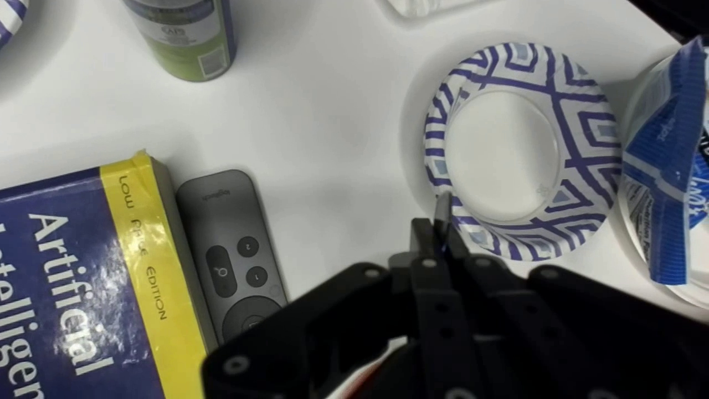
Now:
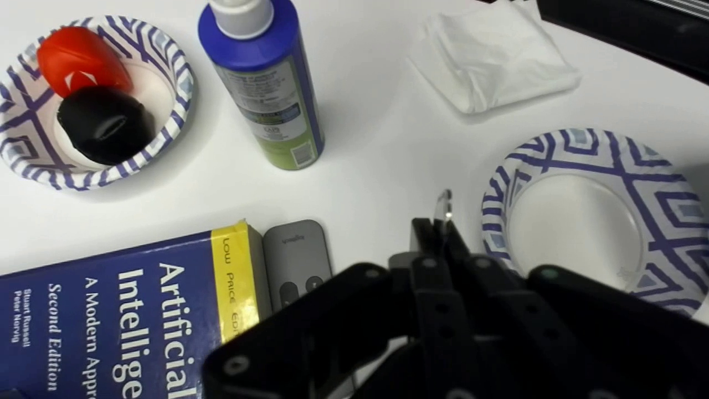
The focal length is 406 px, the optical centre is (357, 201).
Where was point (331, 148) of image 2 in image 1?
[246, 53]
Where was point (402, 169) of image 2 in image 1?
[333, 82]
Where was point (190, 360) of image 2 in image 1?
[99, 328]
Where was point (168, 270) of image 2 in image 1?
[44, 223]
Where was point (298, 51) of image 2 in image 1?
out of view
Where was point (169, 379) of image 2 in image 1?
[74, 353]
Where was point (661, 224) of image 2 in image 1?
[579, 143]
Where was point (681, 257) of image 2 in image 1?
[593, 175]
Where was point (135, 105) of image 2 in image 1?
out of view
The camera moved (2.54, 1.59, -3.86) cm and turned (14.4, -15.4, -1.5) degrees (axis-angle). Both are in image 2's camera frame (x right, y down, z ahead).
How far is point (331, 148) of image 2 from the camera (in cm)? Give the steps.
Match in image 1: (246, 53)
Lens distortion: small
Without the rotation = (246, 53) rotated by (-14.4, 15.4, 1.5) degrees = (363, 163)
Shift in x = 363 − 331 = 32 px
Pixels from centre = 363 − 357 = 6 px
Depth = (focal length × move right − pixels from centre × move ahead) / shift = (406 × 2.54 − 6 × (-3.86)) / 32 = (1031.24 − (-23.16)) / 32 = 1054.4 / 32 = 33.0 cm
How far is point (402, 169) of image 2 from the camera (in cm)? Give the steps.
Match in image 1: (333, 82)
Lens distortion: small
Without the rotation = (333, 82) rotated by (-14.4, 15.4, 1.5) degrees = (445, 187)
Shift in x = 445 − 402 = 43 px
Pixels from centre = 445 − 357 = 88 px
Depth = (focal length × move right − pixels from centre × move ahead) / shift = (406 × 2.54 − 88 × (-3.86)) / 43 = (1031.24 − (-339.68)) / 43 = 1370.92 / 43 = 31.9 cm
